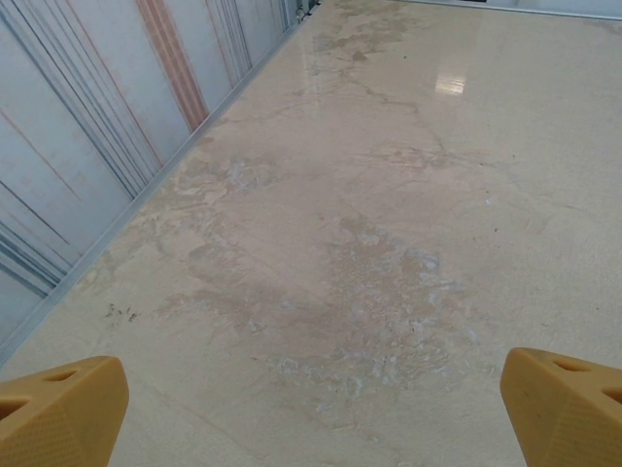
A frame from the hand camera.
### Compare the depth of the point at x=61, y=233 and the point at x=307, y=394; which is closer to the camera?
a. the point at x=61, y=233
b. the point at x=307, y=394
b

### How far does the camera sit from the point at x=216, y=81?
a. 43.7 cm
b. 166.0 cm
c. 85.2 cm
a

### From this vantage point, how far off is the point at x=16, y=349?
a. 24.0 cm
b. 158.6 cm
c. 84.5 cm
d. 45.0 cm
a

